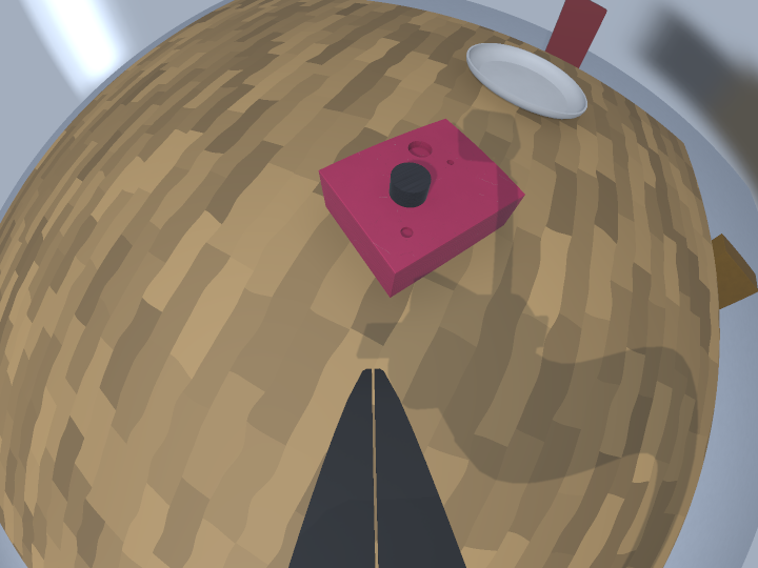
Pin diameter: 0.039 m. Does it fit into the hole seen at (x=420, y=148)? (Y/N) N.
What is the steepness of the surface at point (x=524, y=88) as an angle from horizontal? 0 deg.
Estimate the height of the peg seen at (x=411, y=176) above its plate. 0.016 m.
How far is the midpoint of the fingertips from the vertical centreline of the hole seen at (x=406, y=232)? 0.088 m.
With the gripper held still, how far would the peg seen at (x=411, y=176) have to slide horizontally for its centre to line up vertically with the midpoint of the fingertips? 0.119 m.
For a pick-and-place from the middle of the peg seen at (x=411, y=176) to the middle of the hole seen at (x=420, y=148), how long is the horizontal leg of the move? 0.045 m.
